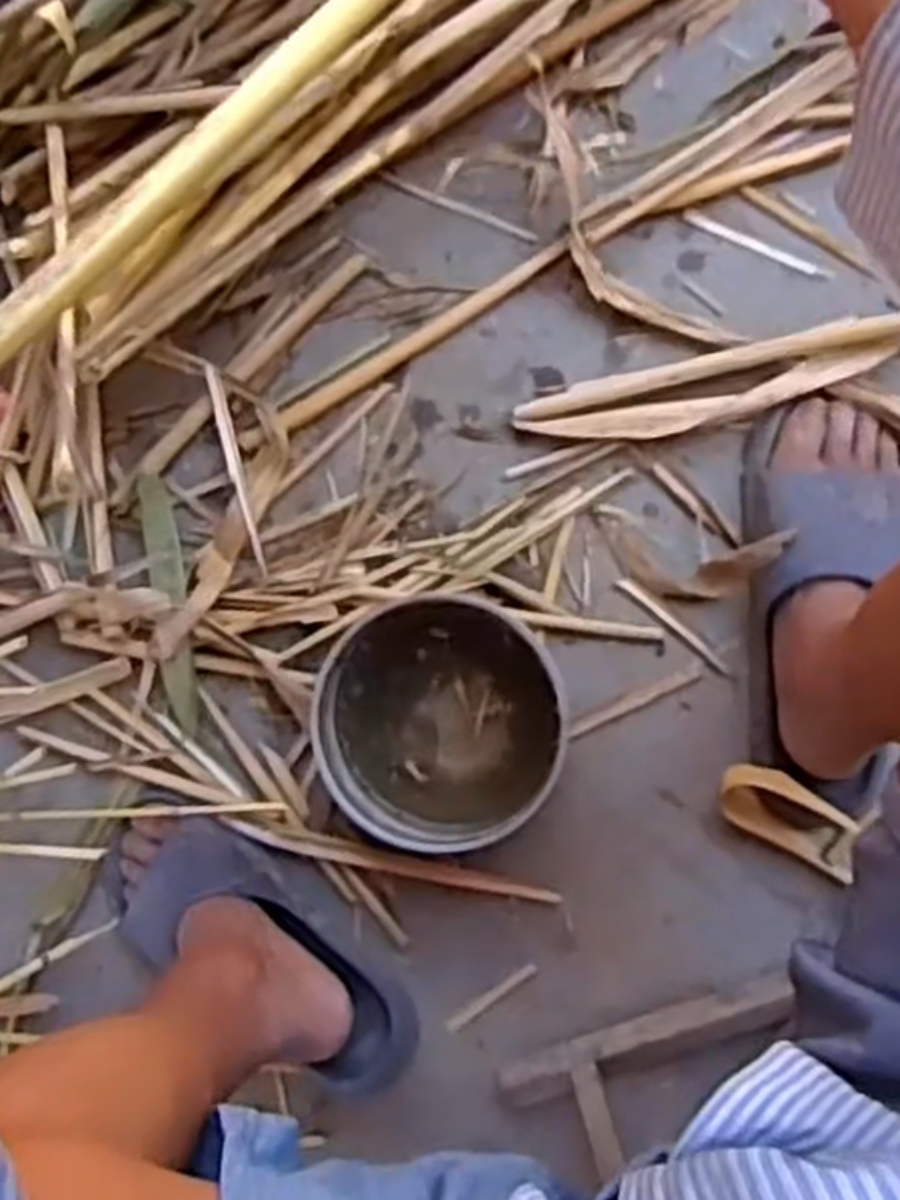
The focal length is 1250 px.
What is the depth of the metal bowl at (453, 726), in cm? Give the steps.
Endpoints: (437, 595), (437, 857)
Actual size ~ 16.9 cm
Apparent size = 857 - 595 = 262 px
Depth = focal length * actual size / apparent size = 1250 * 16.9 / 262 = 80.6 cm
